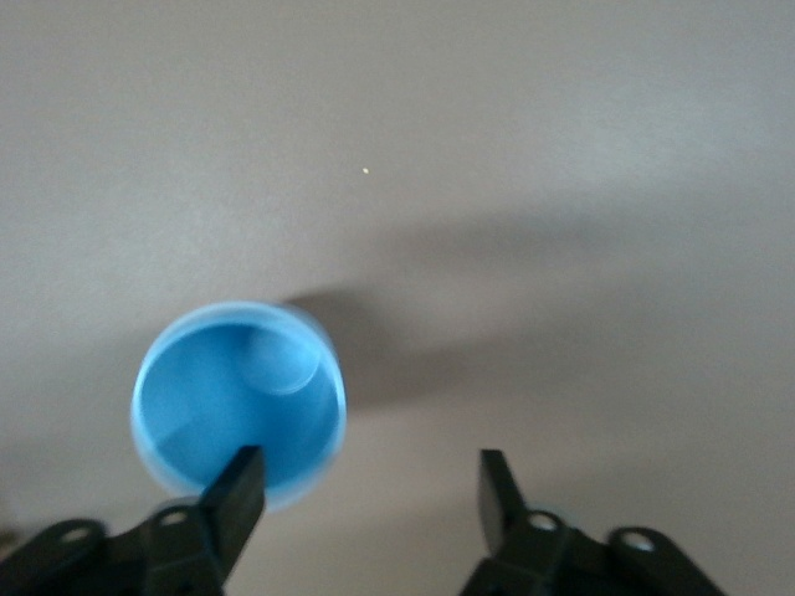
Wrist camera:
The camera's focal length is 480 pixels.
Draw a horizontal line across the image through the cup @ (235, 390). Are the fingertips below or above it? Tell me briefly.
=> In the image, the fingertips are below the cup @ (235, 390).
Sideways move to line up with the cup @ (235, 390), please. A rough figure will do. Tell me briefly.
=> 80 mm left or so.
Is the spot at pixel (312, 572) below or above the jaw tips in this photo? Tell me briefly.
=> In the photo, the spot at pixel (312, 572) is below the jaw tips.
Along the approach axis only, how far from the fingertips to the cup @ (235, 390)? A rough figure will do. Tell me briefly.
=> Estimated 98 mm.
